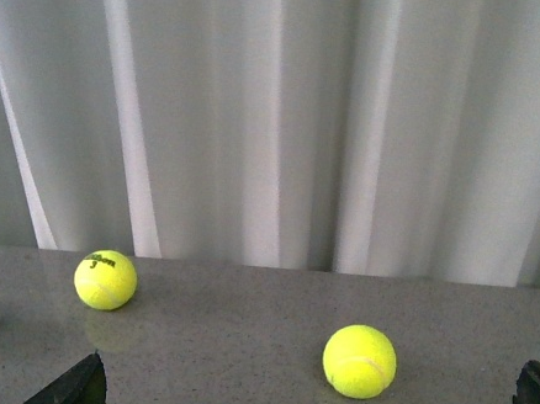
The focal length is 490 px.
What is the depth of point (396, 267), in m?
0.672
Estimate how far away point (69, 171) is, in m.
0.655
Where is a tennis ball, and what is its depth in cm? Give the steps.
Location: (358, 359)
Edges: (323, 362), (396, 362)
Apparent size = 396 - 323 = 73 px
True size ≈ 6.7 cm
Depth = focal length · true size / apparent size = 490 · 6.7 / 73 = 45.0 cm
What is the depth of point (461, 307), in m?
0.605
